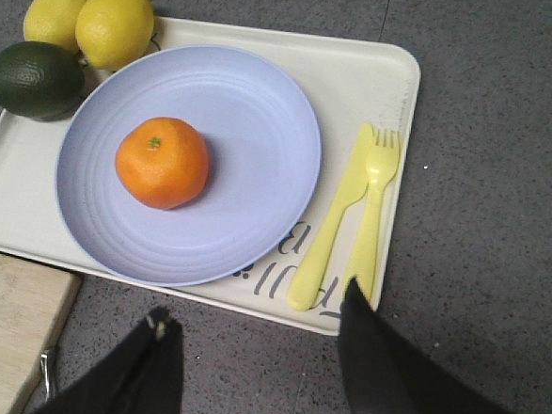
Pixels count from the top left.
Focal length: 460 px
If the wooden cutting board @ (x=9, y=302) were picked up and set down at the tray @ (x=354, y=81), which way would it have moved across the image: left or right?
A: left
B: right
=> B: right
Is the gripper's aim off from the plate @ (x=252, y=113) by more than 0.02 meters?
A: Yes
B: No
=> B: No
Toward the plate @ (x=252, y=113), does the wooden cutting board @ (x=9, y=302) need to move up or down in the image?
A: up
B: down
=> A: up
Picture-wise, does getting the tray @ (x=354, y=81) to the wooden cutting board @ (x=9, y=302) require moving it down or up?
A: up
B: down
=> B: down
